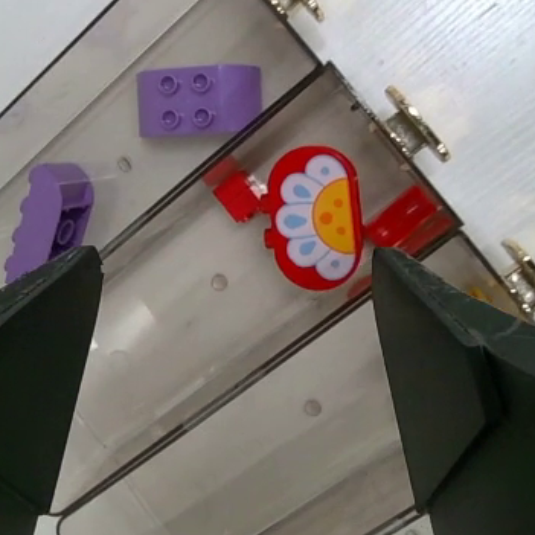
Edge to edge, how wide is the studded purple brick @ (183,101)? Roughly is fine. About 32 millimeters across.
Work out how long the studded purple brick @ (183,101) is. Roughly is fine. That's around 60 millimeters.
camera to the studded purple brick @ (183,101) distance pls
Roughly is fine. The depth is 285 millimeters.
